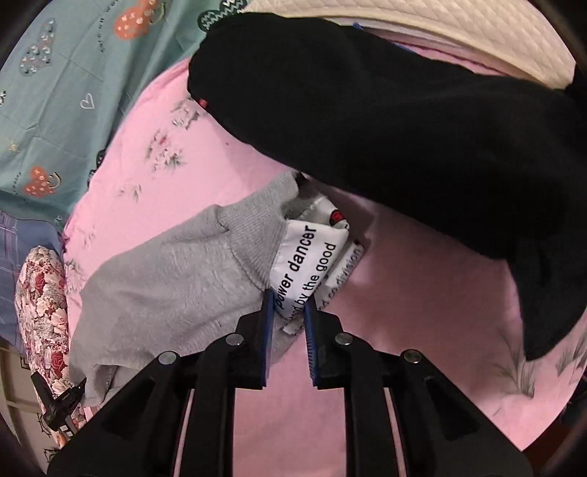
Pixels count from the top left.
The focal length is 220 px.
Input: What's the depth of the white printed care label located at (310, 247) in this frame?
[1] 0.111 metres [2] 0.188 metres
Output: [1] 0.111 metres
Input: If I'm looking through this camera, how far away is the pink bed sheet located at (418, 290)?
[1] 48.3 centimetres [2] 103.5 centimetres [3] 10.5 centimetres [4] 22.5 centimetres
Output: [3] 10.5 centimetres
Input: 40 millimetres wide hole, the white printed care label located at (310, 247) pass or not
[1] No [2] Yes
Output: [2] Yes
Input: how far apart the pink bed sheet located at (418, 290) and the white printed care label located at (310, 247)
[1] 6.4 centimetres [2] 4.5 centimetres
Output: [1] 6.4 centimetres
